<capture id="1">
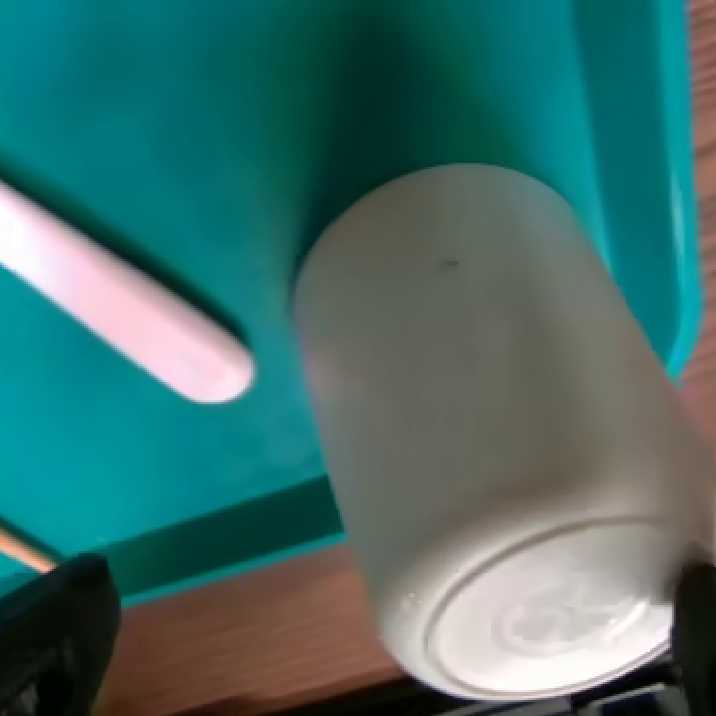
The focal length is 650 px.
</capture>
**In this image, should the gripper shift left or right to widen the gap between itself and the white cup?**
left

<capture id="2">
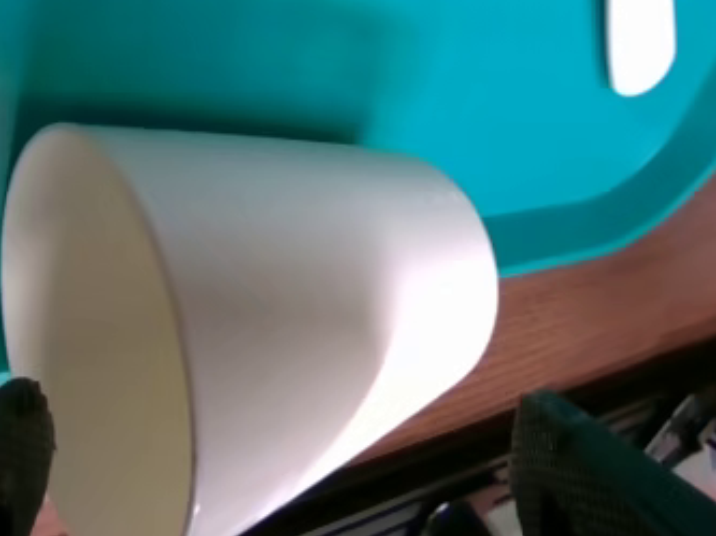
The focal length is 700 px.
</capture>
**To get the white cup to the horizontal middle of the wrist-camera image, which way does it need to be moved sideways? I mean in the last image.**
right

